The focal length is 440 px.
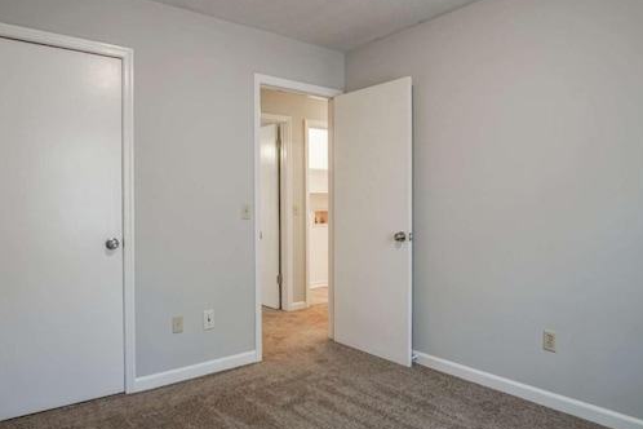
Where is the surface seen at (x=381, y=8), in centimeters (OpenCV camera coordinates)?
(38, -132, 290)

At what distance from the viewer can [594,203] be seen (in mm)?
2408

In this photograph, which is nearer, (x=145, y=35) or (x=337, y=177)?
(x=145, y=35)

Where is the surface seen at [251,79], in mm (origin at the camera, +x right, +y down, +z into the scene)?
(-510, -965, 3149)

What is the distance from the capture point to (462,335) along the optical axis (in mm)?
2991

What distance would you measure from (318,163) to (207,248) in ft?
11.3

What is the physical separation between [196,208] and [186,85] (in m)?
0.80

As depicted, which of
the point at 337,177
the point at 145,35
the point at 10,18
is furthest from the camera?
the point at 337,177

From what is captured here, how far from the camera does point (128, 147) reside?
2.57m

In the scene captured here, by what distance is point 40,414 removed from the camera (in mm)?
2282

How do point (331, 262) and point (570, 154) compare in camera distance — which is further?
point (331, 262)

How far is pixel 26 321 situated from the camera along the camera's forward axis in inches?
88.9

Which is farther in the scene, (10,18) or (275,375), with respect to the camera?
(275,375)

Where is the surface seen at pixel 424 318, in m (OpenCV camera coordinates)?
(0.72, 0.74, 3.22)

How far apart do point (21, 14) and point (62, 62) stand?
287 millimetres

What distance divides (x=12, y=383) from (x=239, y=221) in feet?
5.28

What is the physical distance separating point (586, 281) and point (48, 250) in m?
2.89

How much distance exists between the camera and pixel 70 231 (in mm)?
2385

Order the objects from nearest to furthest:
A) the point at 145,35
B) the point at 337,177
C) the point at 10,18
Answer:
the point at 10,18 → the point at 145,35 → the point at 337,177

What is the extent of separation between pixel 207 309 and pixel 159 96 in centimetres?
142

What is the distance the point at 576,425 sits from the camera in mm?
2371

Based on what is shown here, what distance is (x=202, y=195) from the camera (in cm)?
290

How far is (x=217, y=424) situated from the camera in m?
2.26
